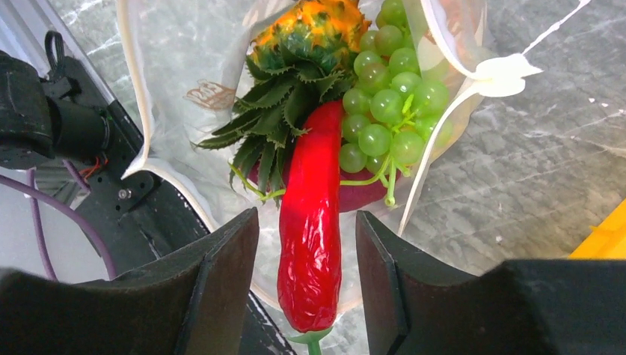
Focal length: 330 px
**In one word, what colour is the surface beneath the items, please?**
Grey

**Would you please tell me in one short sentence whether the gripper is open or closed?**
The gripper is open.

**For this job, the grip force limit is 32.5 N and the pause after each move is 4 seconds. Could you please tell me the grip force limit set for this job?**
32.5 N

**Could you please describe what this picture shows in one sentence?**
Two black gripper fingers are on either side of a red chili, with a pineapple and green grapes in a pale translucent bag beyond it.

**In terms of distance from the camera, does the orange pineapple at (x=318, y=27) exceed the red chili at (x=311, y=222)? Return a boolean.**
true

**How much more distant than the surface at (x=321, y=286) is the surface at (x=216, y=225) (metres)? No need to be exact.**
I'd say 0.21 meters.

